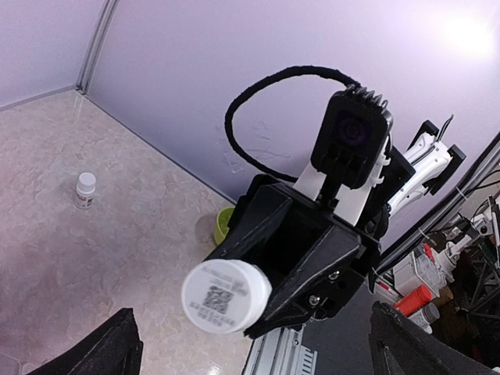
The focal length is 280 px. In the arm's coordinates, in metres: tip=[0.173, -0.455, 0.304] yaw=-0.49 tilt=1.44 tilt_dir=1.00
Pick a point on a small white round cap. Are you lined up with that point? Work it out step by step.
Small white round cap: pixel (226, 292)
Going straight down, the gripper lands at: (254, 324)
Error right in the picture ≈ -0.017 m
Error up in the picture ≈ 0.002 m
Picture right, in the arm's axes = (cos(yaw), sin(yaw)) = (cos(-0.49), sin(-0.49)) = (0.882, -0.471)
Picture up, in the arm's axes = (-sin(yaw), cos(yaw)) = (0.471, 0.882)
Move = error right * picture right + error up * picture up = -0.017 * (0.882, -0.471) + 0.002 * (0.471, 0.882) = (-0.014, 0.010) m
Goal = tip + move = (0.173, -0.455) + (-0.014, 0.010) = (0.159, -0.445) m
Distance to move = sqrt((-0.014)^2 + 0.010^2) = 0.017 m
Lined up (within 0.02 m)? 0.017 < 0.02, so yes
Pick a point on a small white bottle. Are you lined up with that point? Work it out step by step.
Small white bottle: pixel (86, 187)
Going straight down, the gripper lands at: (254, 324)
Error right in the picture ≈ -0.165 m
Error up in the picture ≈ 0.273 m
Picture right, in the arm's axes = (cos(yaw), sin(yaw)) = (cos(-0.49), sin(-0.49)) = (0.882, -0.471)
Picture up, in the arm's axes = (-sin(yaw), cos(yaw)) = (0.471, 0.882)
Move = error right * picture right + error up * picture up = -0.165 * (0.882, -0.471) + 0.273 * (0.471, 0.882) = (-0.017, 0.319) m
Goal = tip + move = (0.173, -0.455) + (-0.017, 0.319) = (0.156, -0.136) m
Distance to move = sqrt((-0.017)^2 + 0.319^2) = 0.319 m
Lined up (within 0.02 m)? 0.319 >= 0.02, so no
